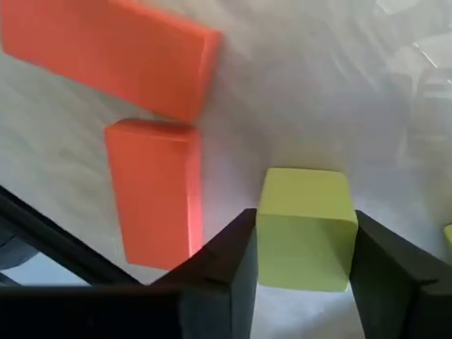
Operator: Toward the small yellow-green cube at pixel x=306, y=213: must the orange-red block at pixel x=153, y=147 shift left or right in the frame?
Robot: right
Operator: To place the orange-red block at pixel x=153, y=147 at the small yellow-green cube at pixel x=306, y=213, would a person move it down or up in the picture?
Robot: down
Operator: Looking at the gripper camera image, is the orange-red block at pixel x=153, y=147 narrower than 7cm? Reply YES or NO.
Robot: YES
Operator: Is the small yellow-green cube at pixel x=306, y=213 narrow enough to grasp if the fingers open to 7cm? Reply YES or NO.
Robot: YES
